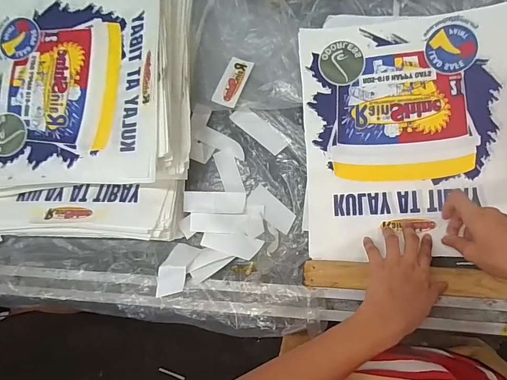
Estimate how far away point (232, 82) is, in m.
0.61
